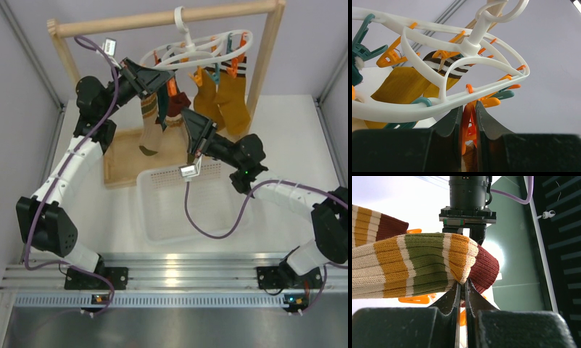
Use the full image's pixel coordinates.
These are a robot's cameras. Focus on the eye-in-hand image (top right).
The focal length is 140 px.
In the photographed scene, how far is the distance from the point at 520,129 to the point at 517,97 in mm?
193

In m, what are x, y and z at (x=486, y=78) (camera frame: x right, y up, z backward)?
(0.106, 0.043, -0.789)

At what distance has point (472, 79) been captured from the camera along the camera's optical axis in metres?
0.807

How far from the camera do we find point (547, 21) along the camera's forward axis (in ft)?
2.196

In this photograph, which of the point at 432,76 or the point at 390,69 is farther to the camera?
the point at 390,69

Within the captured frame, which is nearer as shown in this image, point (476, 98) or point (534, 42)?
point (476, 98)

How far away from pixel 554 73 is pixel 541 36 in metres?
0.197

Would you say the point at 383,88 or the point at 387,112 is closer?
the point at 387,112

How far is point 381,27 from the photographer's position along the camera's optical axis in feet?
1.747

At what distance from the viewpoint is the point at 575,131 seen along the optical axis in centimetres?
75.8

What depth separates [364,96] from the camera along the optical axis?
0.258ft

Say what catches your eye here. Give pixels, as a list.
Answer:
- hanger (472, 45)
- orange clip (466, 125)

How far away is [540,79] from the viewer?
732 mm

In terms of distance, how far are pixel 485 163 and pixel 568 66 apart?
81.4 centimetres

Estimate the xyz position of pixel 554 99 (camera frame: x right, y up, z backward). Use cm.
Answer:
(46.2, -7.0, -74.1)

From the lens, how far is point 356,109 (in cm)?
7.4

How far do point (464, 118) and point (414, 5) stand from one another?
0.591 m

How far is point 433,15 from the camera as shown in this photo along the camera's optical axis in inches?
27.59
